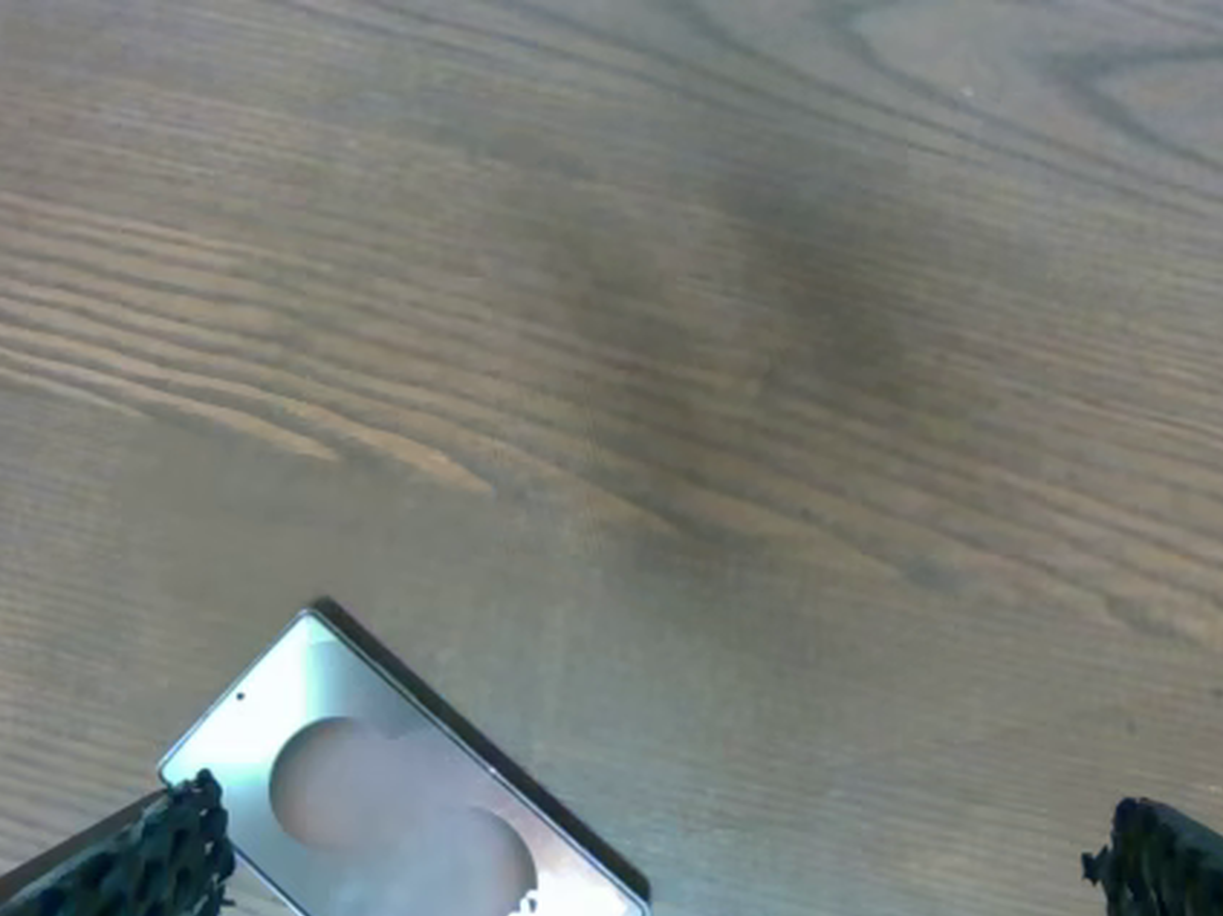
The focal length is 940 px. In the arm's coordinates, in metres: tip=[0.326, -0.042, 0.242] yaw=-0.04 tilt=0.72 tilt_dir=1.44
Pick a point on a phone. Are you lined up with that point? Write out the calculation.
Phone: pixel (481, 911)
Where the gripper would land, going straight down: (624, 797)
Gap right in the picture ~ -0.048 m
Gap up in the picture ~ -0.037 m
Picture right, in the arm's axes = (cos(yaw), sin(yaw)) = (cos(-0.04), sin(-0.04)) = (0.999, -0.040)
Picture up, in the arm's axes = (-sin(yaw), cos(yaw)) = (0.040, 0.999)
Move = gap right * picture right + gap up * picture up = -0.048 * (0.999, -0.040) + (-0.037) * (0.040, 0.999) = (-0.049, -0.035) m
Target = tip + move = (0.326, -0.042) + (-0.049, -0.035) = (0.277, -0.077) m
Length of the move = sqrt((-0.049)**2 + (-0.035)**2) = 0.060 m
Lined up (within 0.02 m)? 0.060 >= 0.02, so no
